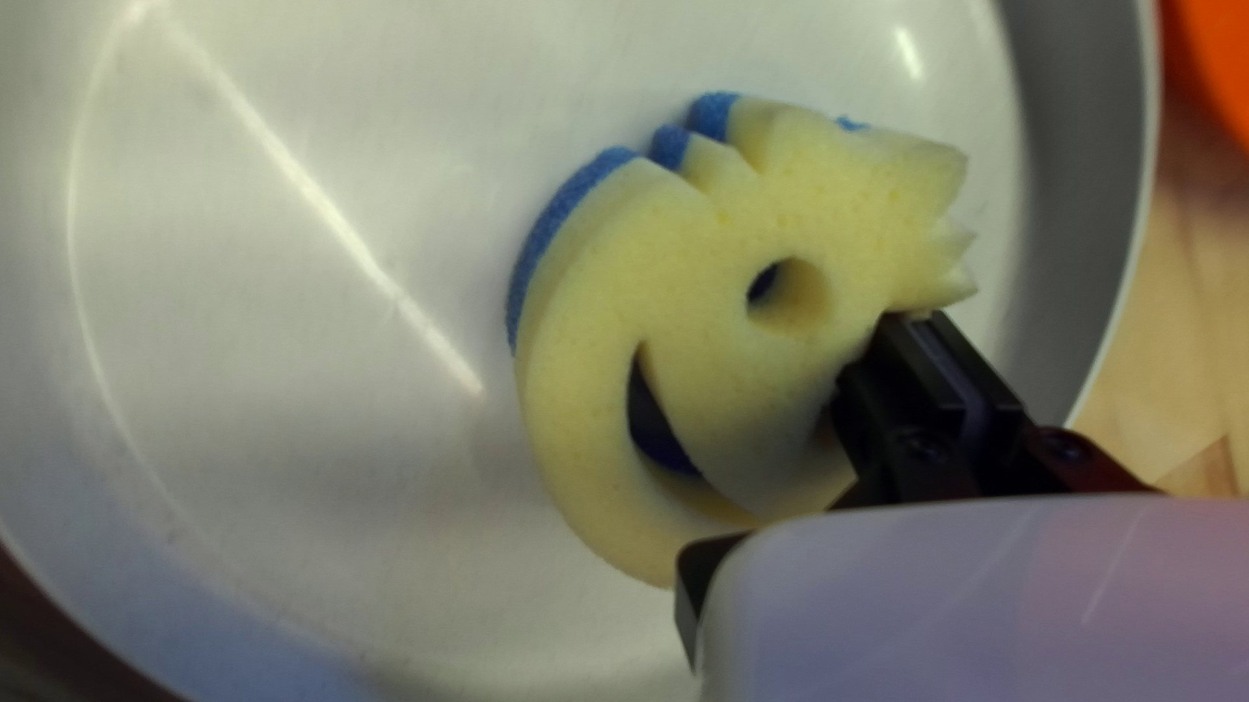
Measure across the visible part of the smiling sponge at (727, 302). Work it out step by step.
Actual size ≈ 9.6 cm
Opposite edges: (578, 536), (841, 126)
Size in pixels = sqrt((841 - 578)^2 + (536 - 126)^2) = 487 px
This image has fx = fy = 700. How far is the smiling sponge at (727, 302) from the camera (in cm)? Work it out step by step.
Depth = focal length * actual size / size in pixels = 700 * 9.6 / 487 = 13.8 cm
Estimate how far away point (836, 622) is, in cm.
6.8
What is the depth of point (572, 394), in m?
0.136
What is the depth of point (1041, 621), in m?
0.066
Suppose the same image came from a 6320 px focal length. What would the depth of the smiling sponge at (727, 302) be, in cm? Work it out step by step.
Depth = focal length * actual size / size in pixels = 6320 * 9.6 / 487 = 124.6 cm
